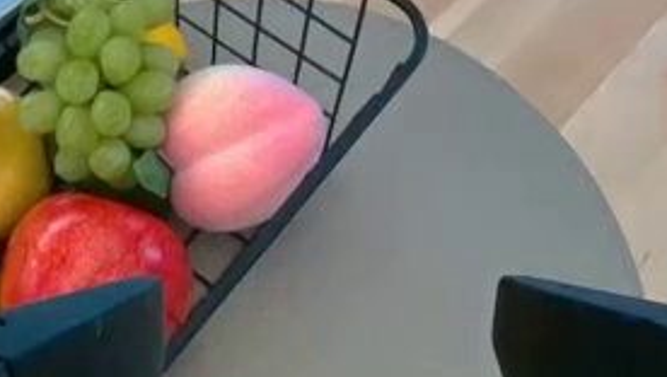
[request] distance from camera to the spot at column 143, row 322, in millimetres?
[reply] 97 millimetres.
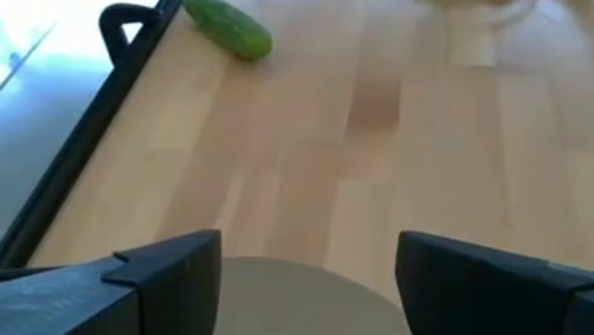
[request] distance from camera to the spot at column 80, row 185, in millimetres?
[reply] 468 millimetres.
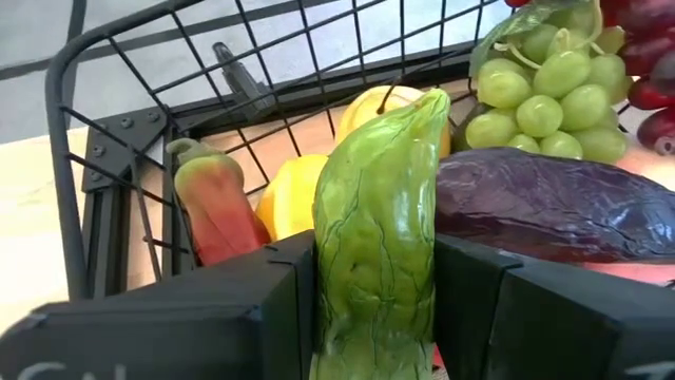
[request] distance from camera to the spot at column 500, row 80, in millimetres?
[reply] 157 millimetres.
